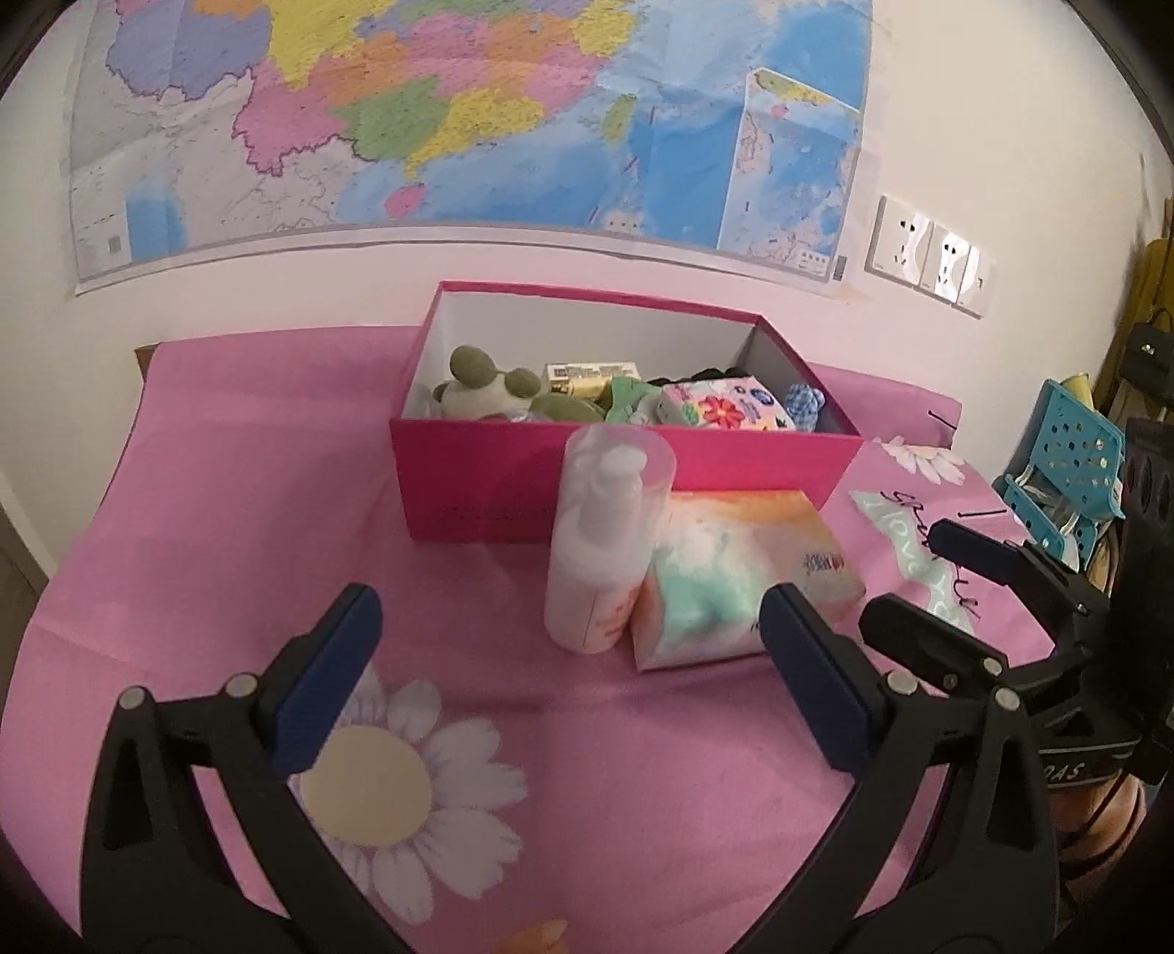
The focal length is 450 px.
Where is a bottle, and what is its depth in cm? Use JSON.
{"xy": [617, 468], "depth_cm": 16.3}
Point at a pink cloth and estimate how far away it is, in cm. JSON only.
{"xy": [674, 800], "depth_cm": 15.8}
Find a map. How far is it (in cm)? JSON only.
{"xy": [674, 124], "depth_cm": 28.8}
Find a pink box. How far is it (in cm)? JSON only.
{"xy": [475, 481], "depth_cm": 23.4}
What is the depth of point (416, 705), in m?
0.182
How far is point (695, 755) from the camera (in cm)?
17.6
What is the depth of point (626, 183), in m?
0.320
